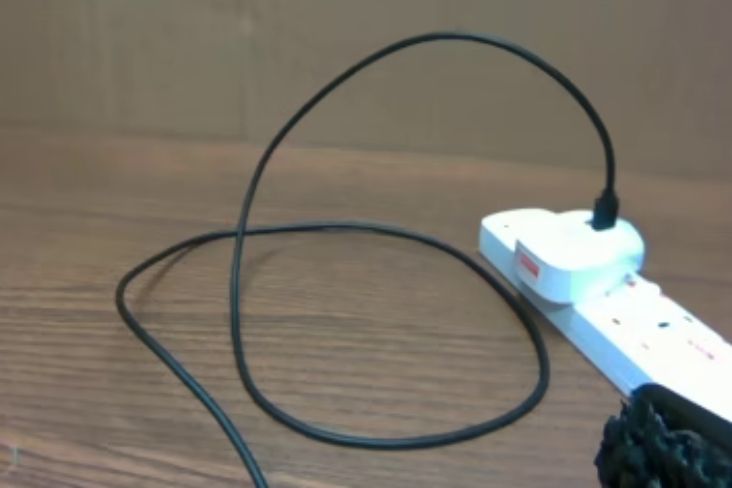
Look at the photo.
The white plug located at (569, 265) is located 12.4 in from the end effector's fingertips.
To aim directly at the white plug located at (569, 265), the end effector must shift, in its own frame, down.
